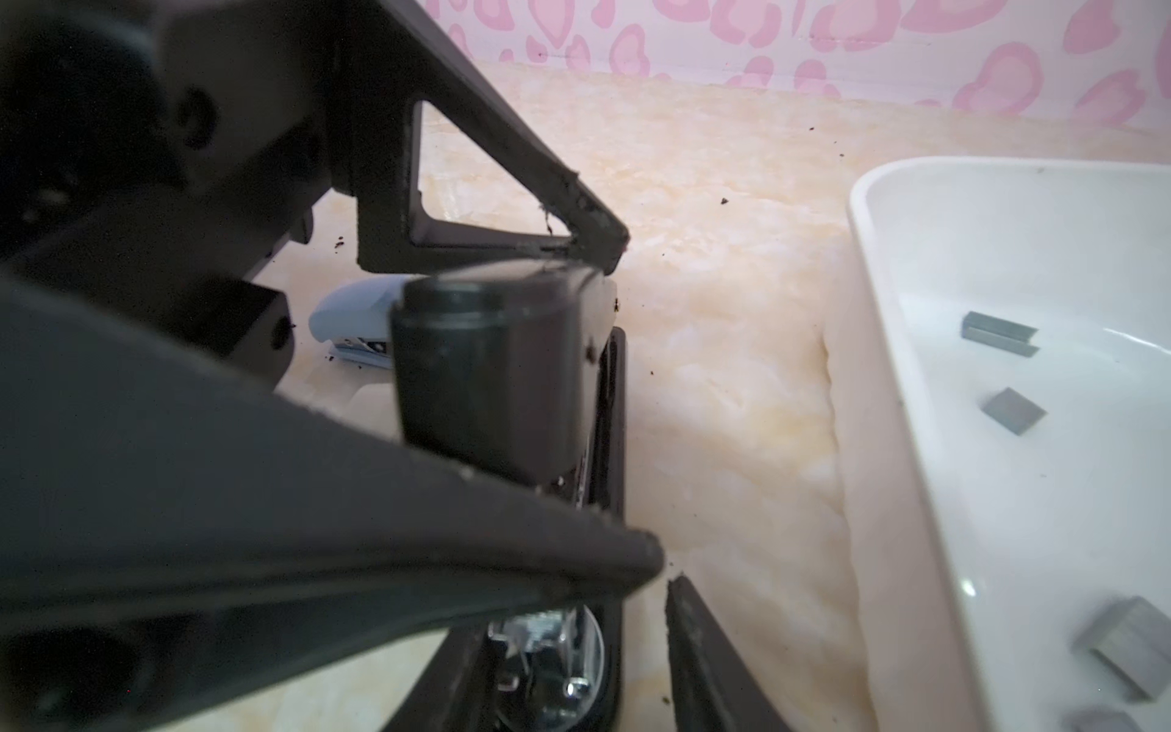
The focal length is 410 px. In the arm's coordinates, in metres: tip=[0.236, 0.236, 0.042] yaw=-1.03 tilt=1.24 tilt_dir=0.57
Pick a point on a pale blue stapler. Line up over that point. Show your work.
Pale blue stapler: at (348, 318)
Where the gripper would land: (587, 643)
Offset right in the picture ≈ -0.102 m
Offset up in the picture ≈ 0.112 m
Picture right, in the arm's axes = (cos(yaw), sin(yaw)) = (cos(-1.03), sin(-1.03)) = (0.515, -0.857)
Picture up, in the arm's axes = (-sin(yaw), cos(yaw)) = (0.857, 0.515)
Move = offset right * picture right + offset up * picture up = -0.102 * (0.515, -0.857) + 0.112 * (0.857, 0.515) = (0.043, 0.145) m
Goal = tip + move = (0.236, 0.236) + (0.043, 0.145) = (0.279, 0.381) m
Distance to move = sqrt(0.043^2 + 0.145^2) = 0.151 m
Already lined up (within 0.02 m)? 0.151 >= 0.02, so no
